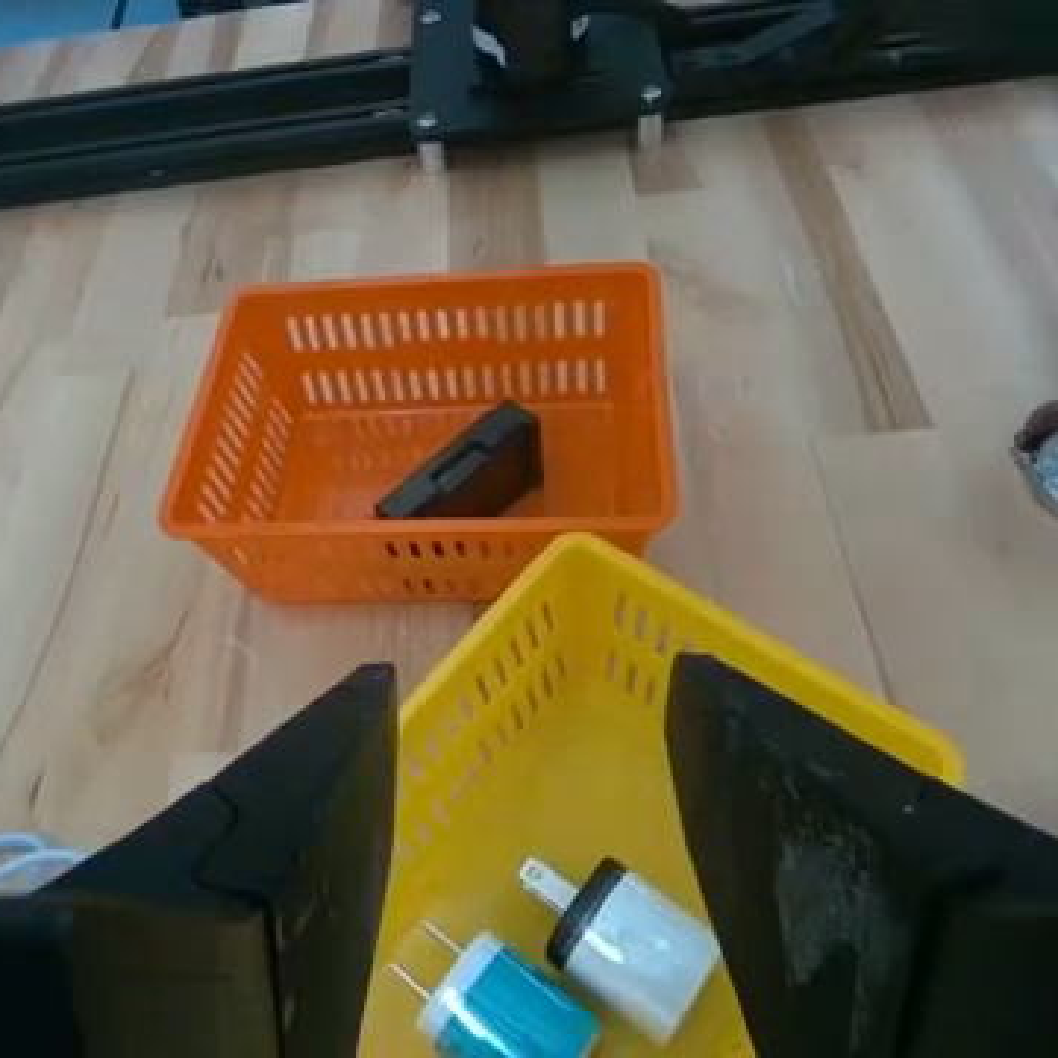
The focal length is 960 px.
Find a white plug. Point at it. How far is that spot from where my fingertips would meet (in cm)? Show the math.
Where the fingertips would meet: pixel (544, 704), depth: about 11.0 cm
White plug: pixel (621, 938), depth: about 22.2 cm
Forward = object depth - fingertip depth = 22.2 - 11.0 = 11.2 cm
Right of the fingertips: about 2.9 cm
Down from the fingertips: about 7.5 cm
Total distance = sqrt(forward^2 + right^2 + down^2) = sqrt(11.2^2 + 2.9^2 + 7.5^2) = 13.8 cm
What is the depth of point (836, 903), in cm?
7.0
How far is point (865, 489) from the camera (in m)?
0.327
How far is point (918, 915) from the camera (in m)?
0.060
